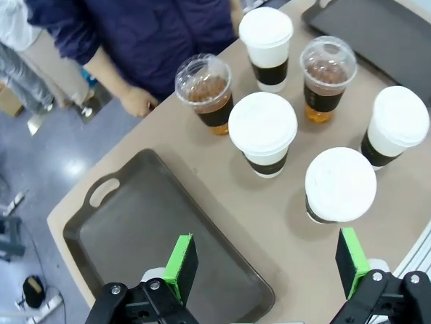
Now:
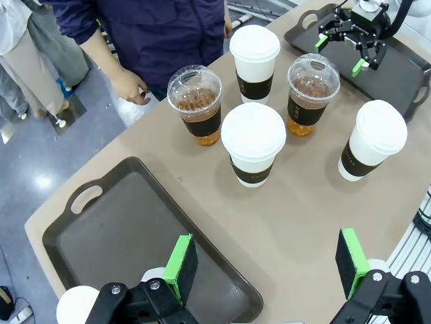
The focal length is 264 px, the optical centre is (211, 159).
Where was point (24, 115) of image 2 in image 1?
[50, 106]
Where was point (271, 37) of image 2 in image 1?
[283, 20]
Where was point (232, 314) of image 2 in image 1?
[245, 307]
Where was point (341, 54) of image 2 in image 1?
[360, 34]
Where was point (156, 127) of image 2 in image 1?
[171, 117]
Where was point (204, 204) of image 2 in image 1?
[219, 196]
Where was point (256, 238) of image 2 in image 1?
[271, 231]
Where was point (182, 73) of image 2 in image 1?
[188, 64]
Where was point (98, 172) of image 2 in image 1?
[115, 165]
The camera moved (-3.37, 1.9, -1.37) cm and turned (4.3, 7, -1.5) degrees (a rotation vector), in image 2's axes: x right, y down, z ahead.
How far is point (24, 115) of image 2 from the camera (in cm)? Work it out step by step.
Same point in image 1: (50, 106)
Lens distortion: too large to triangulate
Estimated depth ~ 190.5 cm
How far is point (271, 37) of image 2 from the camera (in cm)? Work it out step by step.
Same point in image 1: (283, 20)
Lens distortion: too large to triangulate
Estimated depth ~ 42.9 cm
